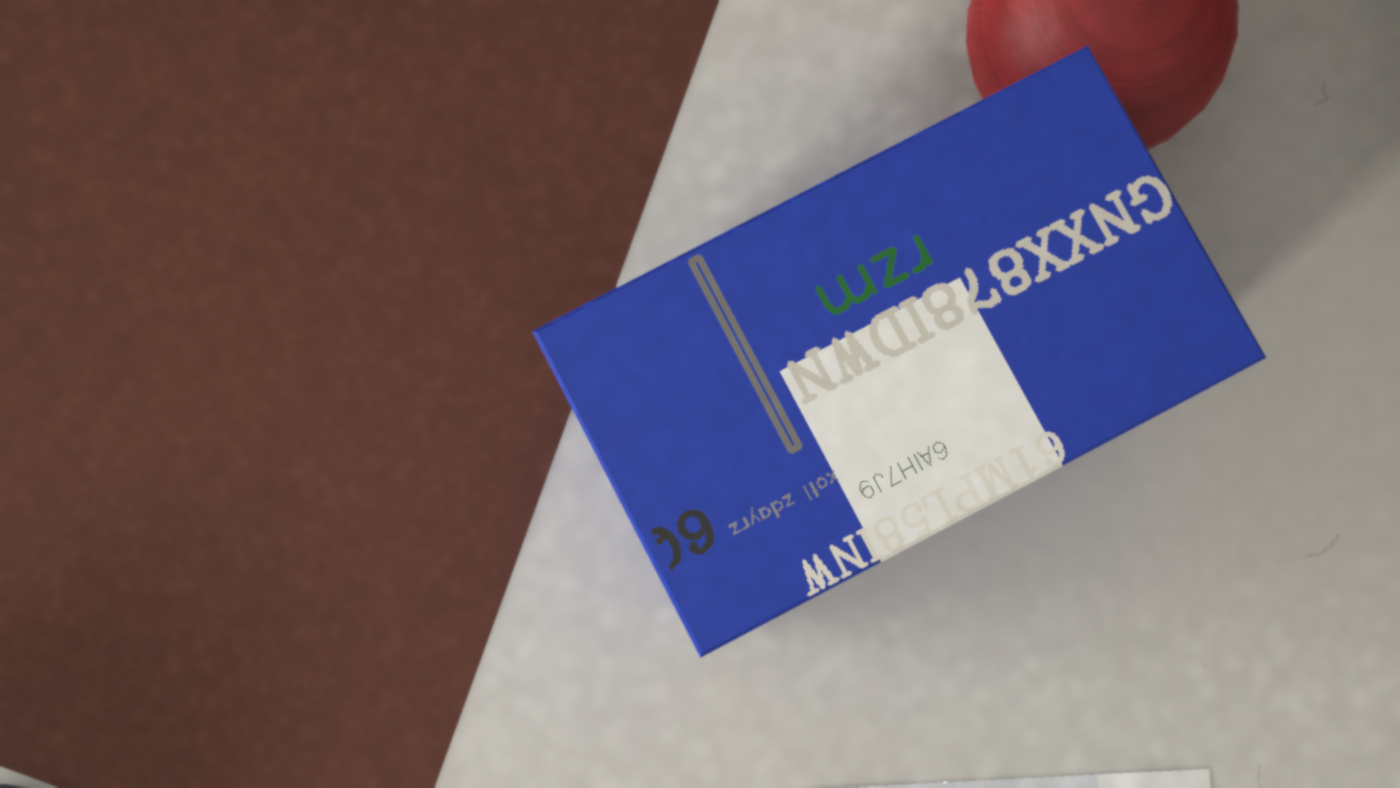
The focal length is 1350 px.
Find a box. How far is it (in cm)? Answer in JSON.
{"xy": [896, 349], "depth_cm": 25.9}
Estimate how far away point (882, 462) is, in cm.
25.7
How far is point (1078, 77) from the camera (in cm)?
26.4
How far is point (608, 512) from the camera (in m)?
0.342
